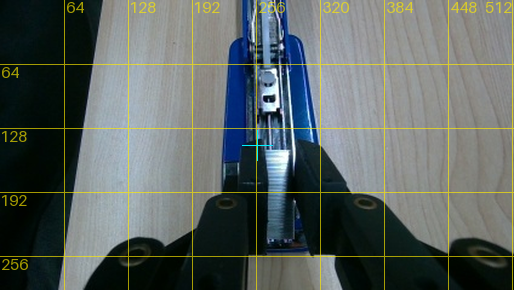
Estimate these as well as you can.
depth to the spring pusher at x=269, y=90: 5.5 in
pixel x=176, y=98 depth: 6.9 in
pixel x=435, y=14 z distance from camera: 7.1 in
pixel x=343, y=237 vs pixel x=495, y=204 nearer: pixel x=343, y=237
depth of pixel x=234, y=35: 7.3 in
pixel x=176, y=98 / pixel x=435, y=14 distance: 7.4 in
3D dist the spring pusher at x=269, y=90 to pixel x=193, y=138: 2.4 in
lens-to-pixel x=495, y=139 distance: 6.1 in
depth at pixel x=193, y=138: 6.6 in
